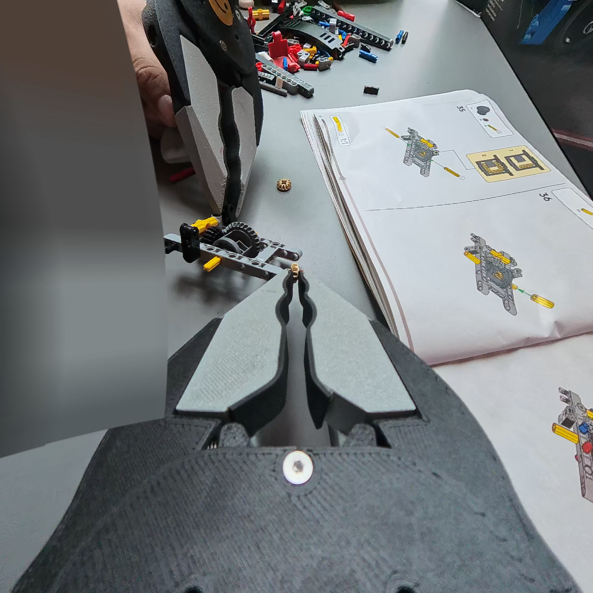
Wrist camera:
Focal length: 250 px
1. Which would the camera see as farther away: the open instruction booklet seen at <449, 240> or point <304, 74>?
That's point <304, 74>.
2. How far does the assembly seen at <231, 247> lie from the point of view of this shot? No need to be exact.
Looks like 0.16 m.
3. At what distance from the camera does point <575, 551> appear? No need to be exact.
0.12 m.
4. For this image, determine the depth of point <201, 321>. No need to be exact.
Roughly 0.17 m from the viewpoint.
5. Give the 3D distance separating the assembly seen at <231, 247> and the open instruction booklet seen at <449, 240>. No need to be exact.
About 0.16 m.
